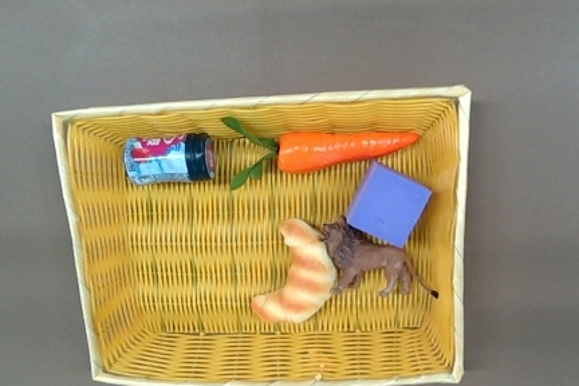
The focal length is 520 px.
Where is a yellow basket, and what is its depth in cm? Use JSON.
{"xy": [174, 258], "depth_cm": 56.8}
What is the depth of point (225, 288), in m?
0.57
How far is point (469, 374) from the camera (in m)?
0.59
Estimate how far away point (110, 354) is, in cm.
54.8
